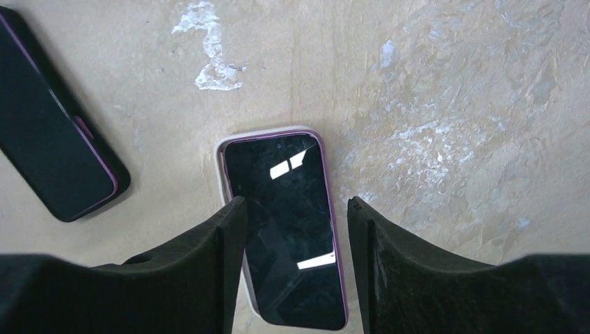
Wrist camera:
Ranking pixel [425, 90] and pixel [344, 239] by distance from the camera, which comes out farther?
pixel [344, 239]
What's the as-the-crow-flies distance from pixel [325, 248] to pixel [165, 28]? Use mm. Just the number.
187
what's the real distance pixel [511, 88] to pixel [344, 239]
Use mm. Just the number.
148
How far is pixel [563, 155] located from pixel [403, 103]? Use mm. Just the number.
109
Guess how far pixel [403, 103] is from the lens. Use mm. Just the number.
196
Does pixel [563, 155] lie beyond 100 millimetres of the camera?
Yep.
